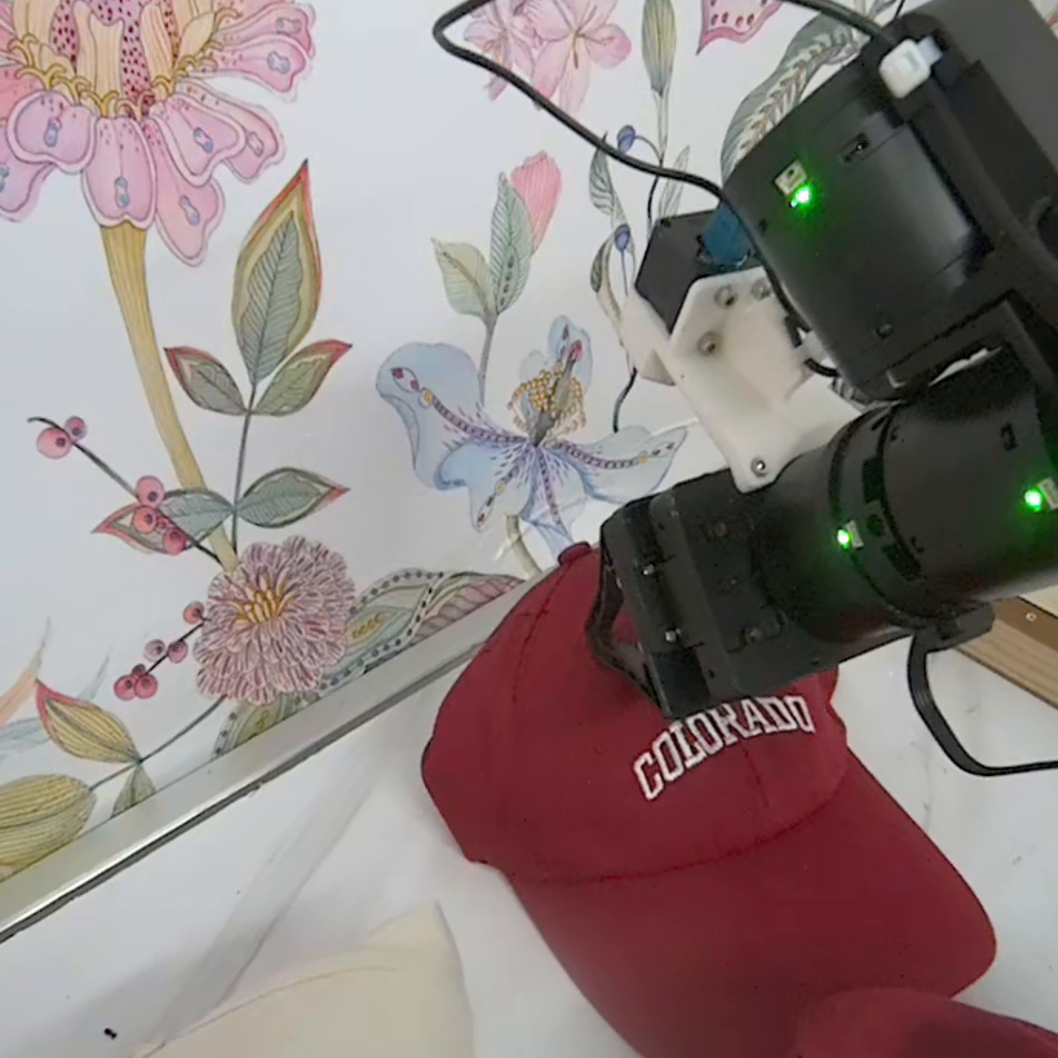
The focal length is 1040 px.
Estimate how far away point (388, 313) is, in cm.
47.6
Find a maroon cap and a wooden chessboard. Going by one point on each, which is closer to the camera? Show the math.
Maroon cap: pixel (729, 881), depth ≈ 38.8 cm
Wooden chessboard: pixel (1046, 650), depth ≈ 47.4 cm
Compare the depths: 38.8 < 47.4
Closer to the camera: maroon cap
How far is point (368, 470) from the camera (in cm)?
51.1
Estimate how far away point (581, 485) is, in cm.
61.7
